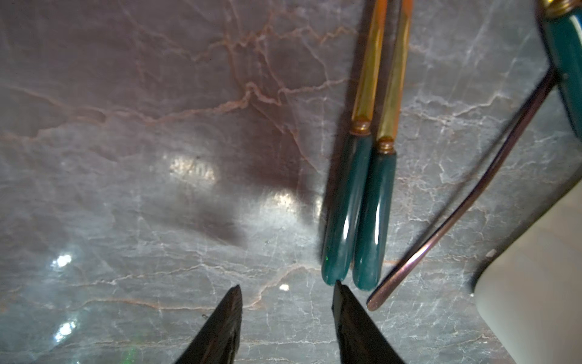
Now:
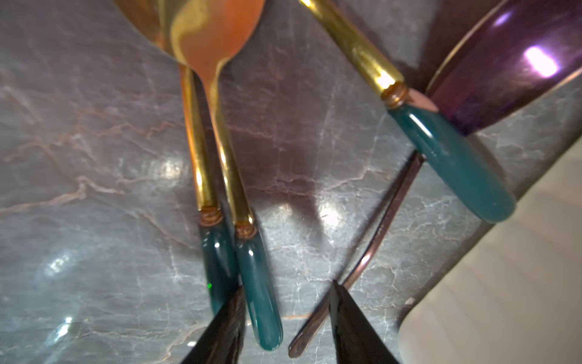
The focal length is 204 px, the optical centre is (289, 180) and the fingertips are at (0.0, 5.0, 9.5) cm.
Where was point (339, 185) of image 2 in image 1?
[468, 111]
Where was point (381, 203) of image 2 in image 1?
[499, 135]
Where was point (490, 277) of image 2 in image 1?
out of view
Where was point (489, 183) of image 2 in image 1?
out of view
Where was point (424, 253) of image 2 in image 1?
[519, 197]
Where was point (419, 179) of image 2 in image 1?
[539, 110]
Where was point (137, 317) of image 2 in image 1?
[246, 250]
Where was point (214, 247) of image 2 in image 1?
[357, 160]
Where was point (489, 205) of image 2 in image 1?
out of view
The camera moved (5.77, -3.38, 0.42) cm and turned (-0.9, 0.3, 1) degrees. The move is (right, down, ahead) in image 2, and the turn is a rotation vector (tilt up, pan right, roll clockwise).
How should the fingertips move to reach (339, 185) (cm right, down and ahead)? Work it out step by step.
Match in image 1: (468, 111)
Lens distortion: small
With the camera's turn undone = (468, 111) rotated by (0.9, -0.3, -1) degrees = (466, 105)
Parallax in x = 466 - 339 = 127 px
Pixels from centre = 466 - 289 = 177 px
Depth = (focal length · move right - pixels from centre · move ahead) / parallax = (204 · 5.77 - 177 · 0.42) / 127 = (1177.08 - 74.34) / 127 = 1102.74 / 127 = 8.7 cm
Right of the camera = (x - centre x) · depth / focal length = (339 - 289) · 8.7 / 204 = 2.1 cm
Down from the camera = (y - centre y) · depth / focal length = (185 - 180) · 8.7 / 204 = 0.2 cm
Offset = (right, down, depth) - fingertips = (2.1, 0.2, 8.7) - (0.0, 5.0, 9.5) = (2.1, -4.8, -0.8) cm
If I closed now, would that point be between the fingertips? no
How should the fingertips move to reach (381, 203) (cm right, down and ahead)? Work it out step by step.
Match in image 1: (499, 135)
Lens distortion: small
With the camera's turn undone = (499, 135) rotated by (0.9, -0.3, -1) degrees = (497, 128)
Parallax in x = 497 - 381 = 116 px
Pixels from centre = 497 - 289 = 208 px
Depth = (focal length · move right - pixels from centre · move ahead) / parallax = (204 · 5.77 - 208 · 0.42) / 116 = (1177.08 - 87.36) / 116 = 1089.72 / 116 = 9.4 cm
Right of the camera = (x - centre x) · depth / focal length = (381 - 289) · 9.4 / 204 = 4.2 cm
Down from the camera = (y - centre y) · depth / focal length = (203 - 180) · 9.4 / 204 = 1.1 cm
Offset = (right, down, depth) - fingertips = (4.2, 1.1, 9.4) - (0.0, 5.0, 9.5) = (4.2, -3.9, -0.1) cm
If I closed now, would that point be between the fingertips? no
